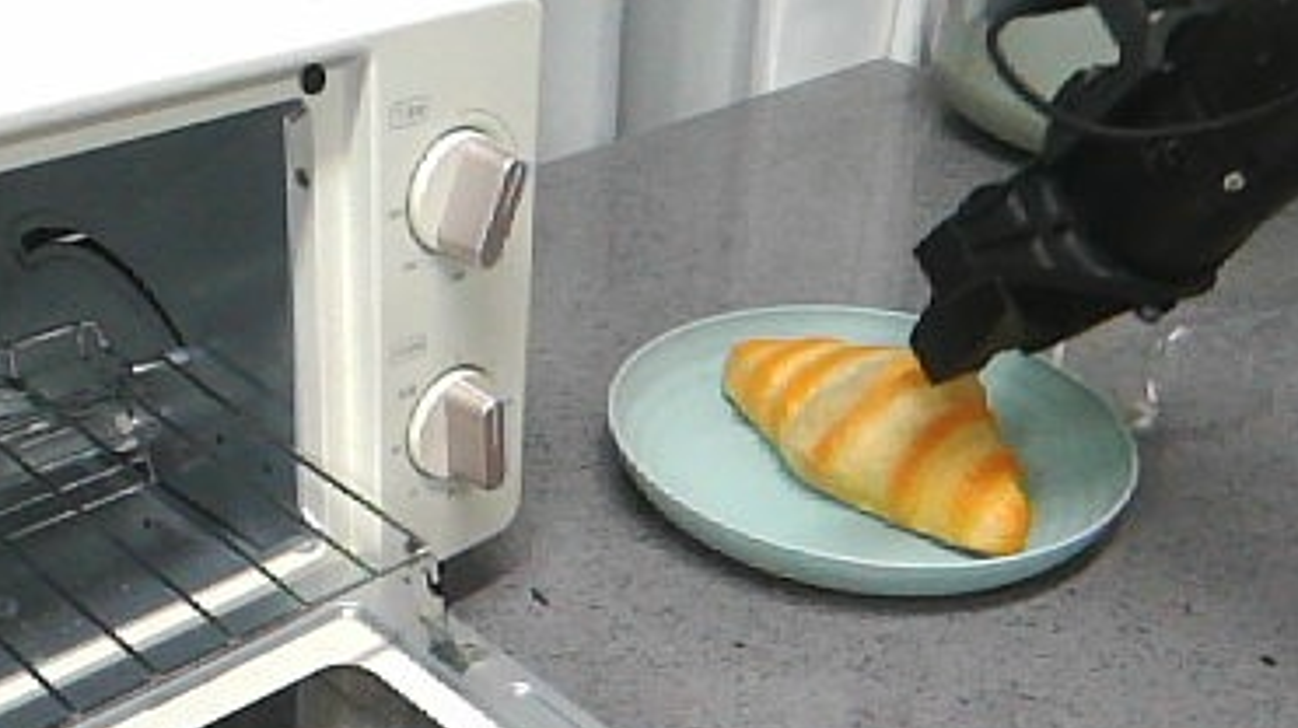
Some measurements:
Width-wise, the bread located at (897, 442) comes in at 62 mm.
